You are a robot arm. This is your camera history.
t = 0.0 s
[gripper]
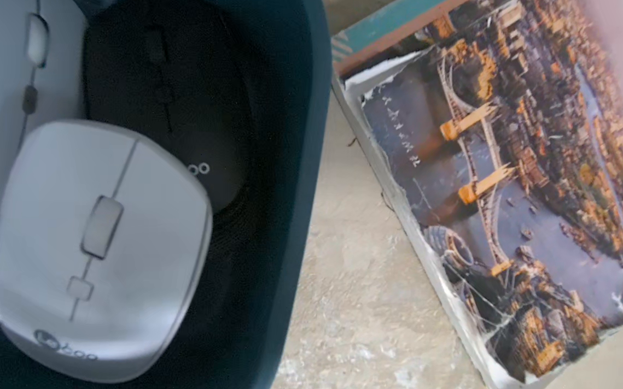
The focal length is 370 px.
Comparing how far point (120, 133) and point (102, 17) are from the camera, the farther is point (102, 17).
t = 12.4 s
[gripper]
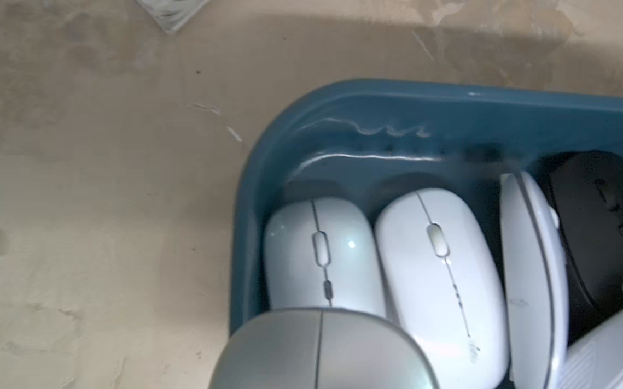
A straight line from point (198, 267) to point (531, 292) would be sixteen centimetres long.
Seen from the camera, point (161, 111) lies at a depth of eighteen centimetres.
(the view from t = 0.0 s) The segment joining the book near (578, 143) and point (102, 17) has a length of twenty-two centimetres.
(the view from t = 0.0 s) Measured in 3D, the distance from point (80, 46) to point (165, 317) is ten centimetres.
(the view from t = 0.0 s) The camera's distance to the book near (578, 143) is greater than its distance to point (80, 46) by four centimetres.
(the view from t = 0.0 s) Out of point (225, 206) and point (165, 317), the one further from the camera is point (225, 206).
